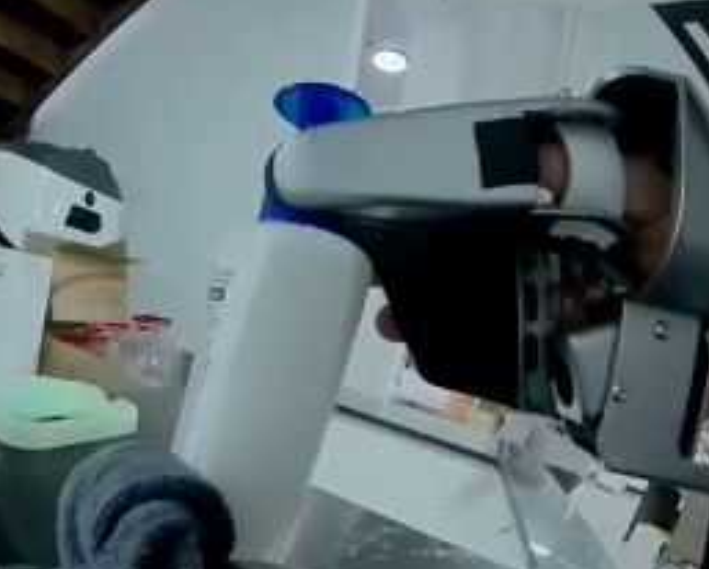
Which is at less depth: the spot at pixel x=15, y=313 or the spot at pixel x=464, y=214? The spot at pixel x=464, y=214.
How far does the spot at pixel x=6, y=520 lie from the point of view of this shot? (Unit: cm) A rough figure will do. 11 cm.
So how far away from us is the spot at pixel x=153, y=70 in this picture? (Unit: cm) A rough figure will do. 155 cm.
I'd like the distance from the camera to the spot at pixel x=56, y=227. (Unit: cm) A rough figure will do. 107 cm.
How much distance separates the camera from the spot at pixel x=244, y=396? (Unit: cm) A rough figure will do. 12 cm.
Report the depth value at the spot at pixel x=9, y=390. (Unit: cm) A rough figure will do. 21 cm.
